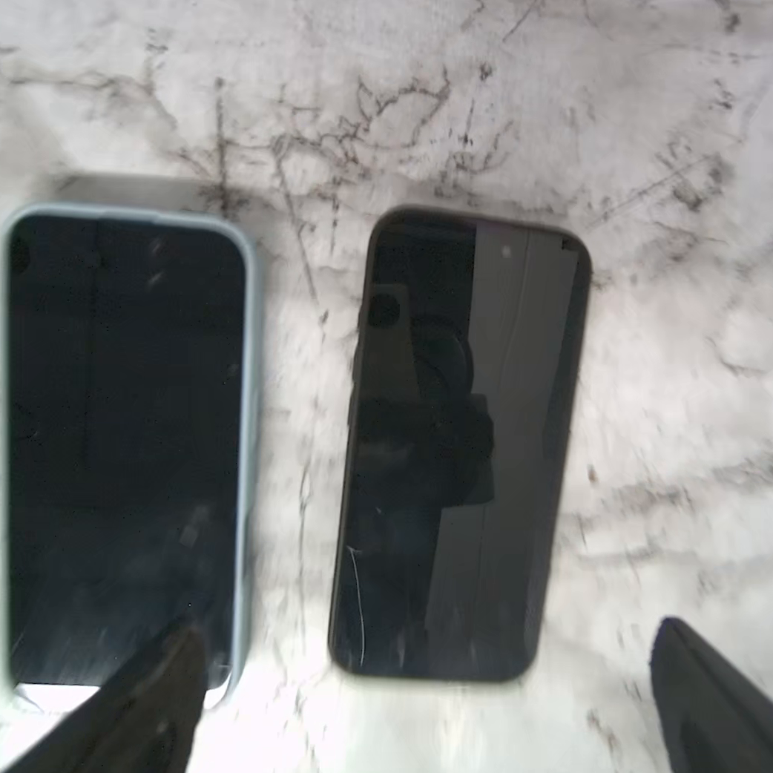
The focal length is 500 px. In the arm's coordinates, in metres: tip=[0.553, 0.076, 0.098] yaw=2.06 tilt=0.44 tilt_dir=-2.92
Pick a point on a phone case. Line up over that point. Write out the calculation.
Phone case: at (74, 210)
Going straight down, the gripper lands at: (400, 513)
Offset right in the image ≈ -0.096 m
Offset up in the image ≈ 0.091 m
Image right, in the arm's axes = (cos(yaw), sin(yaw)) = (cos(2.06), sin(2.06)) = (-0.470, 0.883)
Image up, in the arm's axes = (-sin(yaw), cos(yaw)) = (-0.883, -0.470)
Move = offset right × image right + offset up × image up = -0.096 × (-0.470, 0.883) + 0.091 × (-0.883, -0.470) = (-0.035, -0.128) m
Target = tip + move = (0.553, 0.076) + (-0.035, -0.128) = (0.518, -0.052) m
Distance to move = √((-0.035)² + (-0.128)²) = 0.133 m
Already lined up (within 0.02 m)? 0.133 ≥ 0.02, so no
